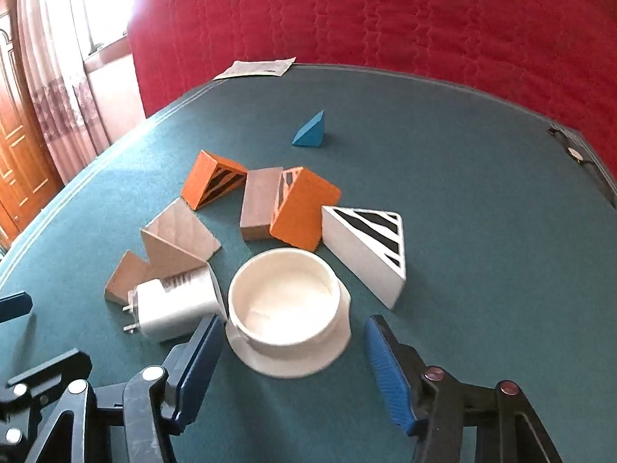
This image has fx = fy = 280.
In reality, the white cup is 55 millimetres wide.
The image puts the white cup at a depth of 128 millimetres.
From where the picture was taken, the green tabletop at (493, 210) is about 171 millimetres away.
